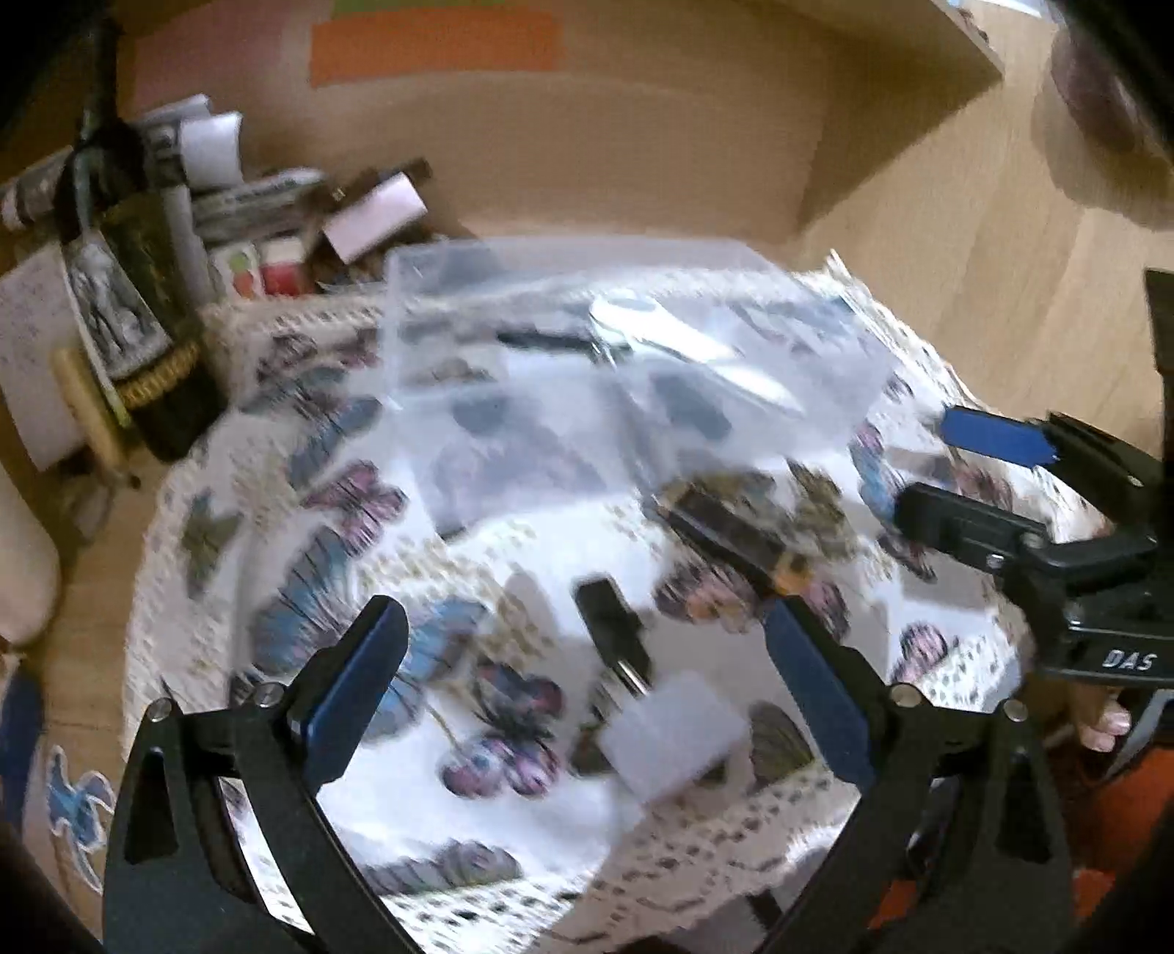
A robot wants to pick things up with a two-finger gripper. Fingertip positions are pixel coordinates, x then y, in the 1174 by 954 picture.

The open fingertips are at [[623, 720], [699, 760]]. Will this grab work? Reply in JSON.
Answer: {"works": false, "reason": "too_narrow"}

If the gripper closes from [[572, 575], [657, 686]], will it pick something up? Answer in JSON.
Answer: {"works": false, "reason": "finger_hits_object"}

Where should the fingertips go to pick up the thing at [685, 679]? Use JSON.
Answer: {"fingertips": [[613, 685], [701, 801]]}

